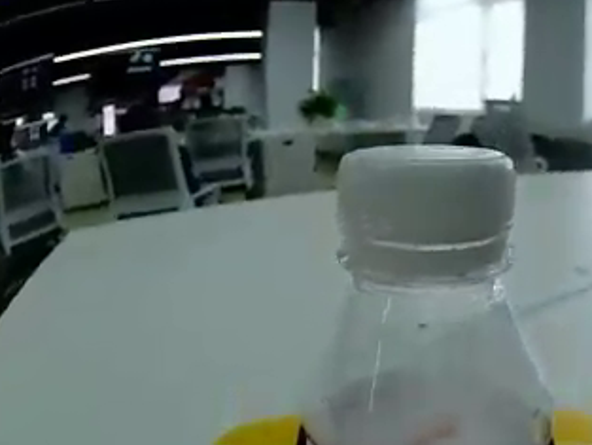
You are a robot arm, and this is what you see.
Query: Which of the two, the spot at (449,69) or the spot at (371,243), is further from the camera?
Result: spot at (449,69)
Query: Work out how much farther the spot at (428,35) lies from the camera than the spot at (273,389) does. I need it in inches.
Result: 143.7
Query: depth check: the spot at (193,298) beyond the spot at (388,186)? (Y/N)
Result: Y.
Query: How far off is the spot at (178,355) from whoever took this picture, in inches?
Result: 12.7
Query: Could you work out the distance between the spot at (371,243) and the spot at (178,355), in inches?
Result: 11.9
